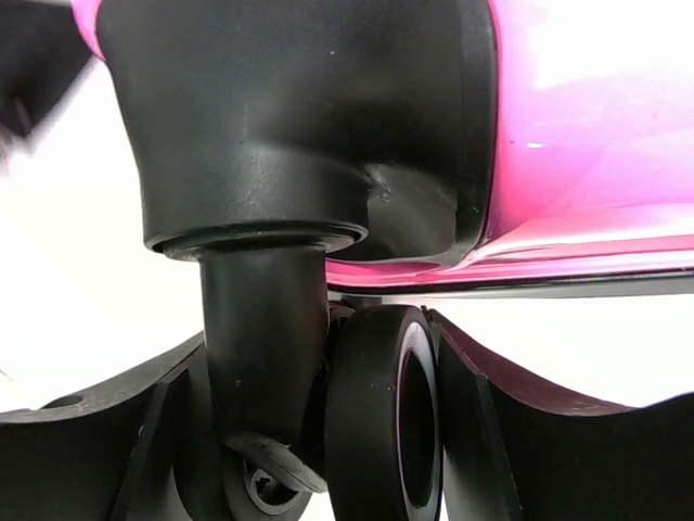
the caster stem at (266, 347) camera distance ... 3.4 inches
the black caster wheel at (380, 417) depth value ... 3.2 inches
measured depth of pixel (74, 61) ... 7.5 inches
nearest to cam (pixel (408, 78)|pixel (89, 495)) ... pixel (89, 495)
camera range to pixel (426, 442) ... 4.0 inches
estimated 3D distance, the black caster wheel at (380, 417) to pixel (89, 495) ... 1.9 inches
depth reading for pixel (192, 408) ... 3.7 inches
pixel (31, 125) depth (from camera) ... 7.1 inches
